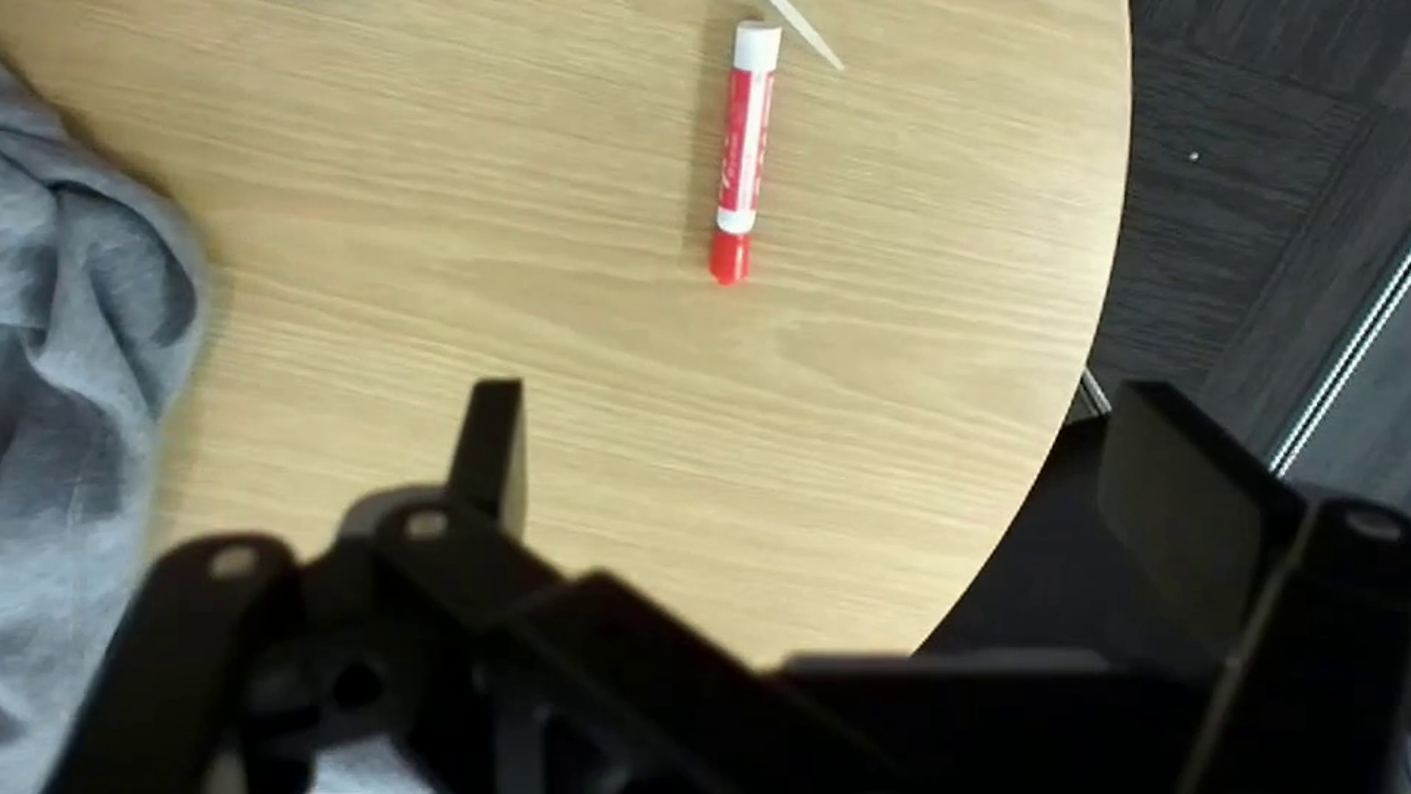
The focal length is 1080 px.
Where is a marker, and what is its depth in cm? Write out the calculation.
Location: (754, 53)
Opposite edges: (724, 284), (760, 22)
Apparent size = √((760 − 724)² + (284 − 22)²) = 264 px
True size ≈ 12.0 cm
Depth = focal length × true size ÷ apparent size = 1080 × 12.0 ÷ 264 = 49.1 cm
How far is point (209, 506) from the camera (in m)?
0.550
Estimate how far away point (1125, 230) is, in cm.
136.9
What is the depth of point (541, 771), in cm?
9.9
